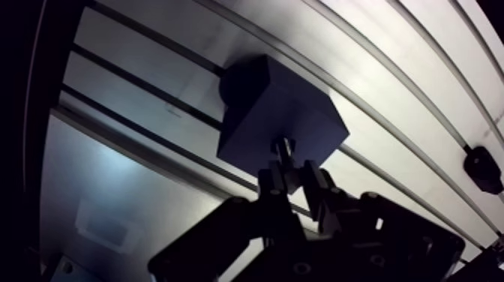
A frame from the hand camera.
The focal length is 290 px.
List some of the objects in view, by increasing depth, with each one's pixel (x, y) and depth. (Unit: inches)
1. dark blue box: [265, 100]; 7.7 in
2. black plastic part: [479, 164]; 11.3 in

